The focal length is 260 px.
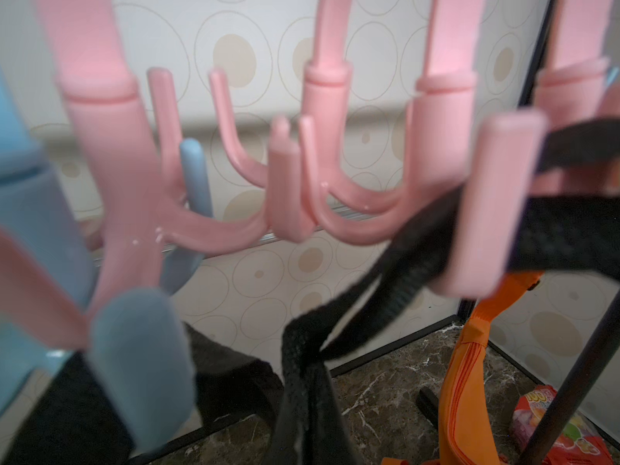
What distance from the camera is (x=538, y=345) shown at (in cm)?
71.1

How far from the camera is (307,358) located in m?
0.085

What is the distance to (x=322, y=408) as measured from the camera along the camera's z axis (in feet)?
0.235

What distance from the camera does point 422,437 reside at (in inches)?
21.82

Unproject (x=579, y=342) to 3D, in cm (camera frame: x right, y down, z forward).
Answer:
(64.0, 24.4, 62.7)

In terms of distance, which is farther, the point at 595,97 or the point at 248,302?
the point at 248,302

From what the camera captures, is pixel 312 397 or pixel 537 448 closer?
pixel 312 397

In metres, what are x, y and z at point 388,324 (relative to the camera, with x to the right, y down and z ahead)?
(0.022, 0.025, 0.074)

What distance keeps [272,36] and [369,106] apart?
19.3cm

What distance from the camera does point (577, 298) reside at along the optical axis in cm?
61.6

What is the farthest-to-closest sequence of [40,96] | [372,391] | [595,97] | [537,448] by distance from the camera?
1. [372,391]
2. [537,448]
3. [40,96]
4. [595,97]

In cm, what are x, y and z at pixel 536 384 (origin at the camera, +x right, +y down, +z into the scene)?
(56.1, 35.4, 65.3)

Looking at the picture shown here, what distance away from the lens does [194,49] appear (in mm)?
329

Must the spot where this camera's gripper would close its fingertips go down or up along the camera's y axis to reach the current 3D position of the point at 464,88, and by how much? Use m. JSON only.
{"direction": "up", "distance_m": 0.078}

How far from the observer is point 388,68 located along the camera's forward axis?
449mm

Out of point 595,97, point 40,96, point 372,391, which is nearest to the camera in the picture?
point 595,97

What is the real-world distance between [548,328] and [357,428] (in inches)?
21.74

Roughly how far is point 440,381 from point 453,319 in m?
0.243

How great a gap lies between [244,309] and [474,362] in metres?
0.396

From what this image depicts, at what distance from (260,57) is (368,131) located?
0.222 metres

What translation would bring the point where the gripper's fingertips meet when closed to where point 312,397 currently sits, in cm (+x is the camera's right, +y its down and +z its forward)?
(0.2, -0.5, -1.9)

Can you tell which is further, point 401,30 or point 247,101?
point 401,30

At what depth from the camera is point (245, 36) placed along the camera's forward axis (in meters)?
0.345

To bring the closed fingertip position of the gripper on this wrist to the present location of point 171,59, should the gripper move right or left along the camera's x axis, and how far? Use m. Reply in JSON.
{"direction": "left", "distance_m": 0.172}

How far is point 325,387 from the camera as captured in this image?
79mm

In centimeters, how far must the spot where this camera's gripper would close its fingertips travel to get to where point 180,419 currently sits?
4.4

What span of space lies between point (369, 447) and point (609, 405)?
1.849 feet
